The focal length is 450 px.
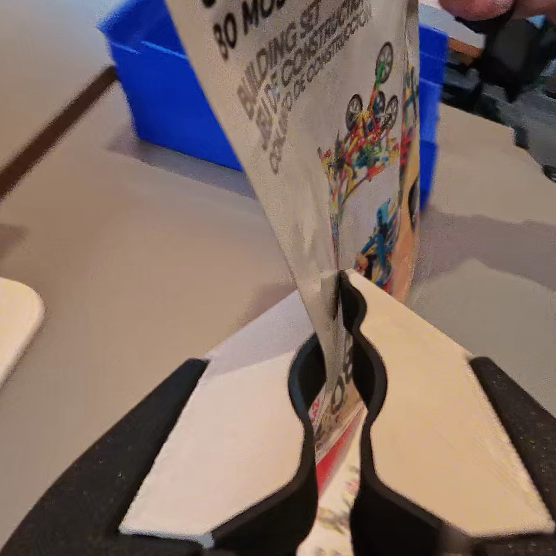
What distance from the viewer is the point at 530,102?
2.659 m

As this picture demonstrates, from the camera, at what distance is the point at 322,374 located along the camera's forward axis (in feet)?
0.354

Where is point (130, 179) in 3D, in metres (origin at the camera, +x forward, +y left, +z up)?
(0.441, 0.126, 0.084)

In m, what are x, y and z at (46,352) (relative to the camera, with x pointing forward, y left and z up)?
(0.329, 0.152, -0.054)

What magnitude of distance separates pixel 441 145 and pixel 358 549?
0.466m

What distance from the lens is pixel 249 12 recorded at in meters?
0.082

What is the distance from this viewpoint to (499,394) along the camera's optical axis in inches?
3.11

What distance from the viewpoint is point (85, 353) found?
33.1 centimetres

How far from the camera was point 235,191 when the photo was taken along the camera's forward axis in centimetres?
45.1

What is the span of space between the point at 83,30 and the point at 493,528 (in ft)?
2.139

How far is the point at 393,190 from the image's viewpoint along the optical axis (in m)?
0.167

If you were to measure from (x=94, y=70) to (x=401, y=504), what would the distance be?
57.0 cm

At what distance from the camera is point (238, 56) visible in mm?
81

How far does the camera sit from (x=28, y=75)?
51.4cm

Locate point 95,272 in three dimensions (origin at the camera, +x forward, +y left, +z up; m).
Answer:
(0.375, 0.135, 0.001)
